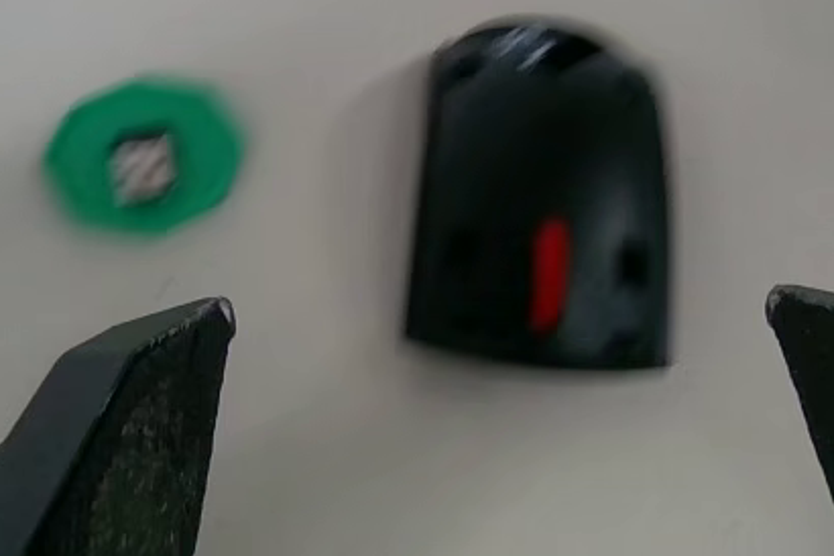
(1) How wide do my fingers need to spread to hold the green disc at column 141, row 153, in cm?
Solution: Best guess: 4.6 cm.
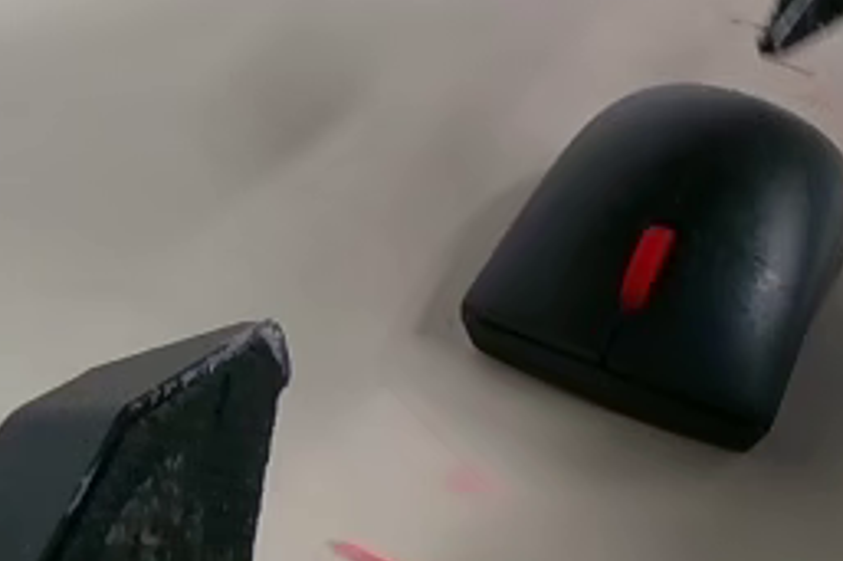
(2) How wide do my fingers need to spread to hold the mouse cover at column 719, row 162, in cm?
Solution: Best guess: 5.9 cm.
